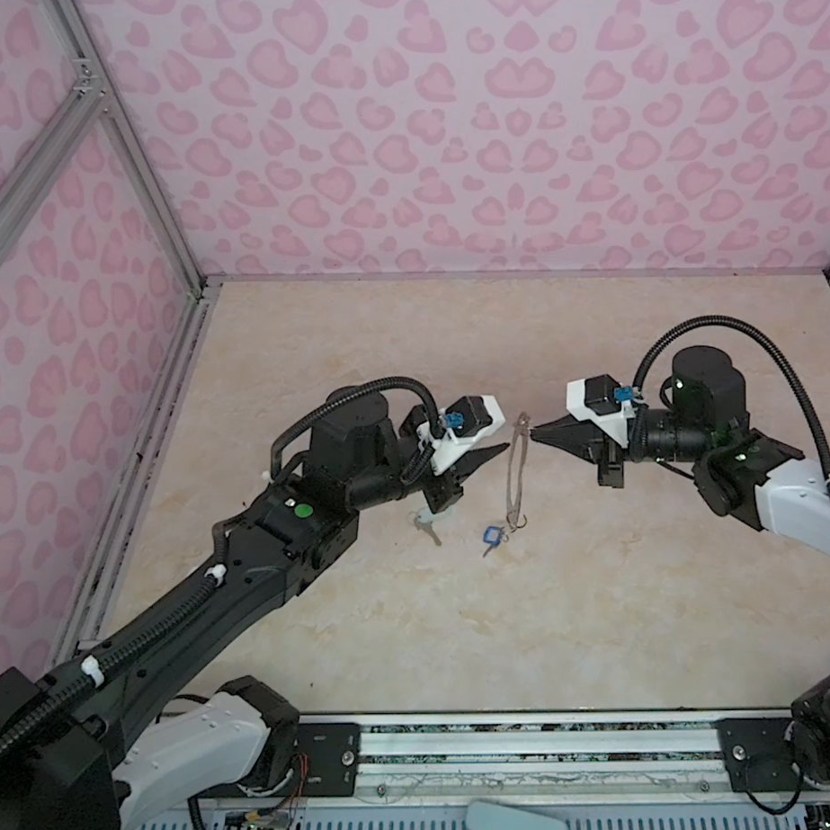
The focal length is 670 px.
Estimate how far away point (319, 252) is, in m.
1.226
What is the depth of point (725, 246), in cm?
123.0
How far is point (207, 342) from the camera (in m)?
1.150
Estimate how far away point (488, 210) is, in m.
1.164
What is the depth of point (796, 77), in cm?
98.3
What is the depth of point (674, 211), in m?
1.174
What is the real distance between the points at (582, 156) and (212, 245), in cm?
67.2
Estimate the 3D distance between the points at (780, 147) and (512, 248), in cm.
47.0
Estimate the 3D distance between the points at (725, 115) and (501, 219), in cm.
39.2
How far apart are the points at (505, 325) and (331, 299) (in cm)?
31.9
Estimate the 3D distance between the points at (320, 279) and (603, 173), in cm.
54.9
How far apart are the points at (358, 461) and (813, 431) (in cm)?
41.2
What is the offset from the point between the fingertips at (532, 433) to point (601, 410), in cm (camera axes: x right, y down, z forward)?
5.9, -3.8, -10.3
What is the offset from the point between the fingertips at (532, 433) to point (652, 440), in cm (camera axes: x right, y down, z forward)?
12.0, -0.2, -5.9
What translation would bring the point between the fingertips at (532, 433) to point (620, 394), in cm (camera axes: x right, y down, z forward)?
7.5, -5.5, -11.3
